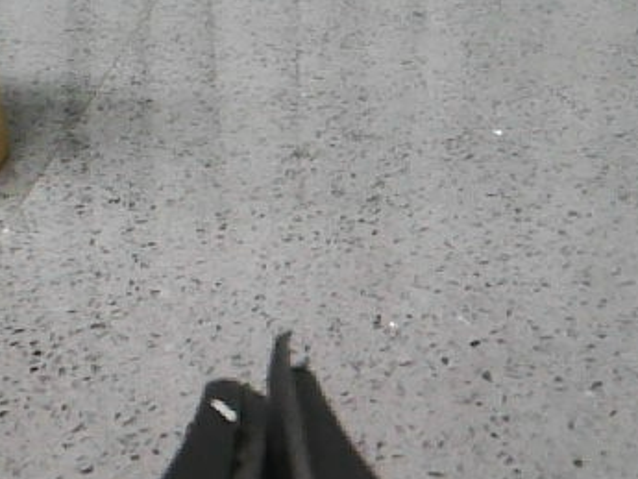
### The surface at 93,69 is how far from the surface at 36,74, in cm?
2.3

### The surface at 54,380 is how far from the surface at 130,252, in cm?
5.2

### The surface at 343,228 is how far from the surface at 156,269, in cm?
5.5

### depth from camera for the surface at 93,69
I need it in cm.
36.0

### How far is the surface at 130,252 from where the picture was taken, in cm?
25.4

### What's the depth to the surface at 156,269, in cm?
24.7

